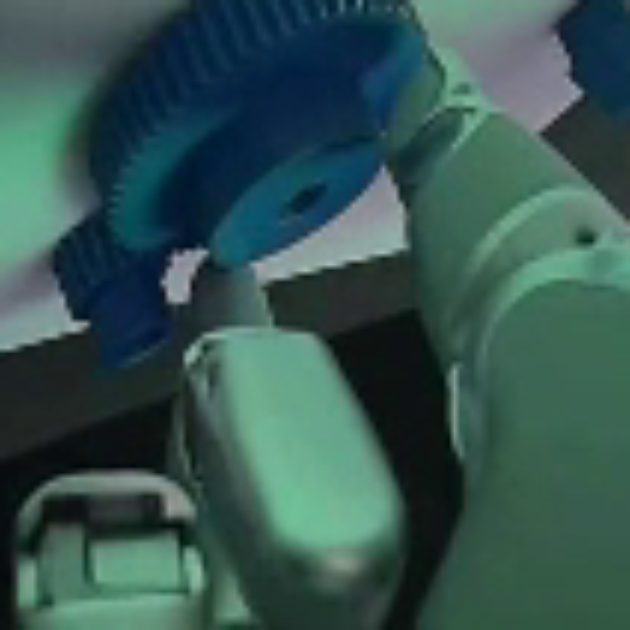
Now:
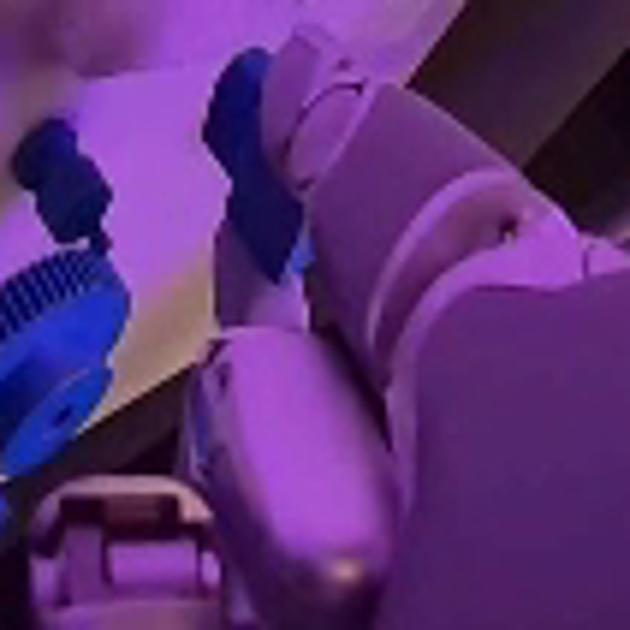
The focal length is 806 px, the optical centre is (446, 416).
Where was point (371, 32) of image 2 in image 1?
out of view
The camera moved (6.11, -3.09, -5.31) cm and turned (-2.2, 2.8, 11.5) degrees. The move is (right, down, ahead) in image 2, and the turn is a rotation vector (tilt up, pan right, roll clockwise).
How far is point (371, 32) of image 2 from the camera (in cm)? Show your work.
Same point in image 1: out of view, so can't triangulate
Estimated depth ≈ 20.0 cm
